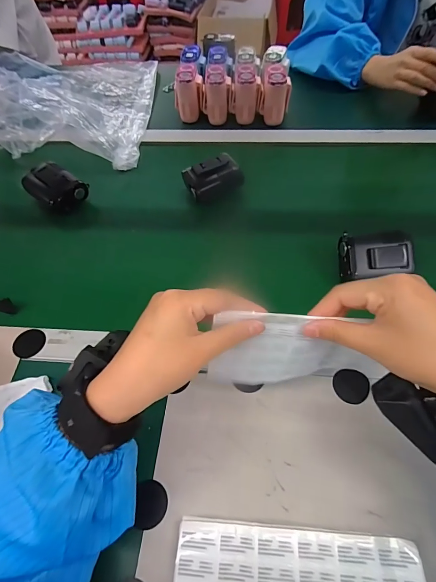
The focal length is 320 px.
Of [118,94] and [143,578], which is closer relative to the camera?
[143,578]

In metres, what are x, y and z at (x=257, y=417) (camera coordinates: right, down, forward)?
(0.041, 0.131, 0.334)

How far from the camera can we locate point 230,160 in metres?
0.506

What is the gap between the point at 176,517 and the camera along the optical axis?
0.290 metres

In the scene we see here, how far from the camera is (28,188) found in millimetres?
513

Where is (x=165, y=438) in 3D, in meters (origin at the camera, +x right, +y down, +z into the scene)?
(-0.054, 0.151, 0.328)

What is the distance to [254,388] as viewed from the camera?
13.71 inches

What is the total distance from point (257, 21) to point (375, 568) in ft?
8.916

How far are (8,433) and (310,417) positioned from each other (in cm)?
26.6

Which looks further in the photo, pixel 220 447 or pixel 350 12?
pixel 350 12

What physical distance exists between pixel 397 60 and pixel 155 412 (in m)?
0.746

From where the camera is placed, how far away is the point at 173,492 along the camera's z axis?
301mm

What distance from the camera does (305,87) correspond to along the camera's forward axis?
0.745 meters

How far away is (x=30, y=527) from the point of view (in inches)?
7.73

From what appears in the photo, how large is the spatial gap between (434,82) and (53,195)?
27.31 inches

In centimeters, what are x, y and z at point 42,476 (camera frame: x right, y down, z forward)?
(-10.6, 11.2, 19.4)

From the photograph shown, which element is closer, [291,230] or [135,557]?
[135,557]

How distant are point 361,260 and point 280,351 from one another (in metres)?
0.199

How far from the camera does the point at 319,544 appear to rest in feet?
0.877

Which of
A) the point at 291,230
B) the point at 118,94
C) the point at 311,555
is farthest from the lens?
the point at 118,94

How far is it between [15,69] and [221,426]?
3.047ft

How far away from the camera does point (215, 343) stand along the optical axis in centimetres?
22.4

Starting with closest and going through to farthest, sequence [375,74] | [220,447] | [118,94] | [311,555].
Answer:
[311,555] < [220,447] < [375,74] < [118,94]
